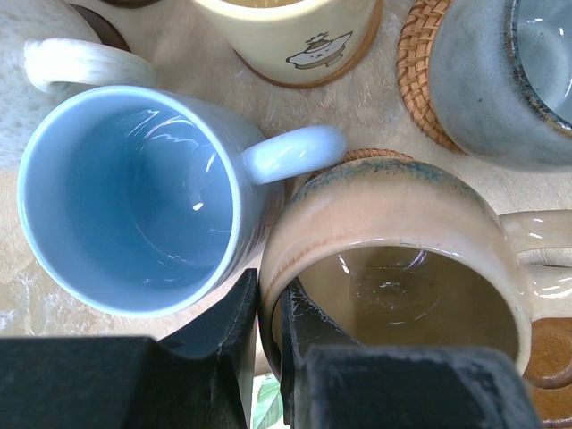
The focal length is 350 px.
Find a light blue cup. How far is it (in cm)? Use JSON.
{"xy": [152, 189], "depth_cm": 21.2}
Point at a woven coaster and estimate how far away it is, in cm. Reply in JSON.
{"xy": [425, 15], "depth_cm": 18.7}
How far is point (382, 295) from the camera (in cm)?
18.7
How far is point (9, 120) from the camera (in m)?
0.14
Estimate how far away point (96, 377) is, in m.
0.03
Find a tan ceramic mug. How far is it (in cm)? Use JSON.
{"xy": [338, 239], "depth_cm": 10.6}
